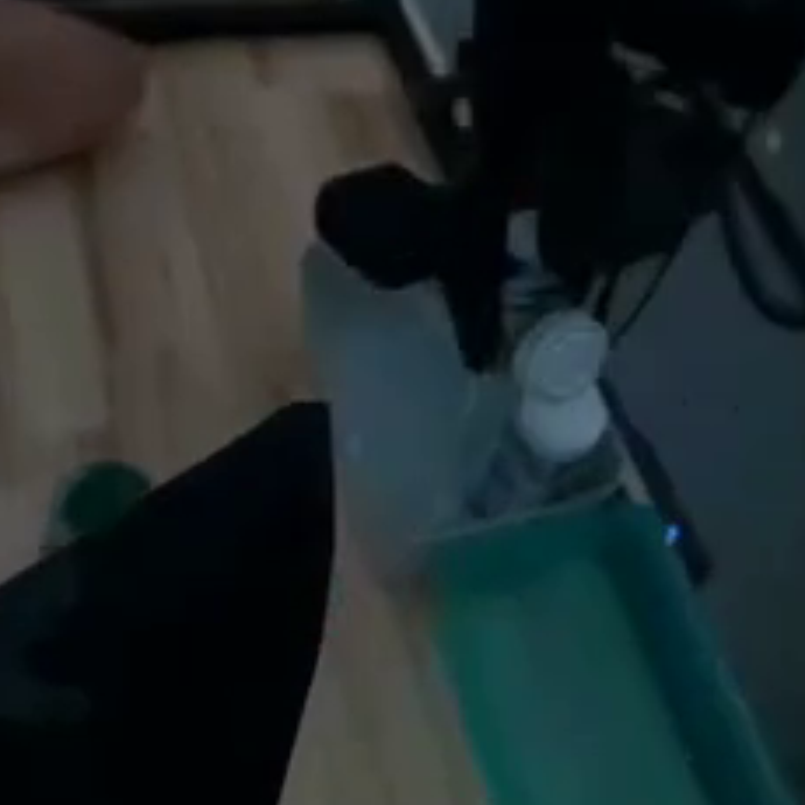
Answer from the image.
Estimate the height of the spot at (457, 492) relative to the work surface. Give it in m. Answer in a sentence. Relative to the work surface, the height of the spot at (457, 492) is 0.018 m.
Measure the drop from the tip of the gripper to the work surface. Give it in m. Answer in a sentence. To bring its tips level with the work surface, the hand must descend 0.497 m.
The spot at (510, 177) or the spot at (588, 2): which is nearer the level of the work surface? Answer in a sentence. Of the spot at (510, 177) and the spot at (588, 2), the spot at (510, 177) is lower.
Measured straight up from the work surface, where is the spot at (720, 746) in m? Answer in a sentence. The spot at (720, 746) is 0.033 m above the work surface.
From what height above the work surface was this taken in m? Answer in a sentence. The camera is 0.587 m above the work surface.
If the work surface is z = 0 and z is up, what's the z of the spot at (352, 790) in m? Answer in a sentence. The spot at (352, 790) is 0.000 m above the work surface.
